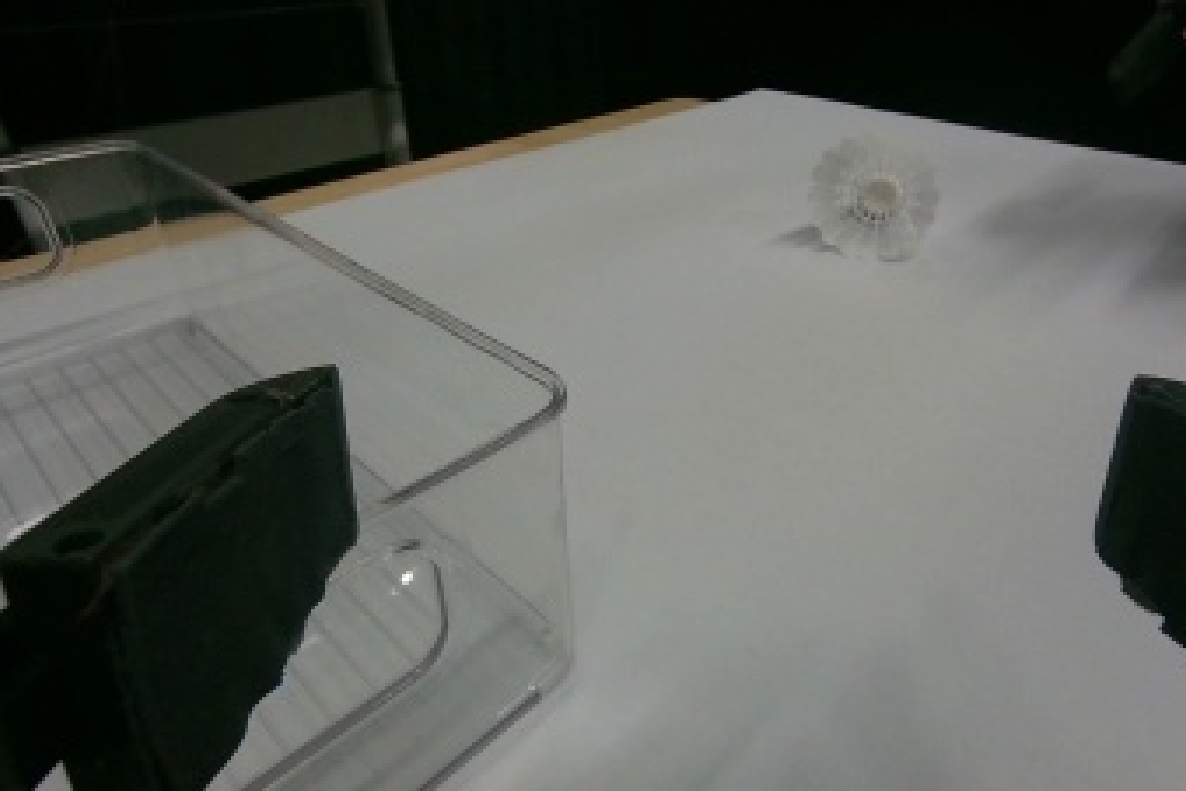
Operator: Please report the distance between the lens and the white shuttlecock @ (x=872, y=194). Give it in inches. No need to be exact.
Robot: approximately 16 inches
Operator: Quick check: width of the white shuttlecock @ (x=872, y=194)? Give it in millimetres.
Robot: approximately 62 millimetres
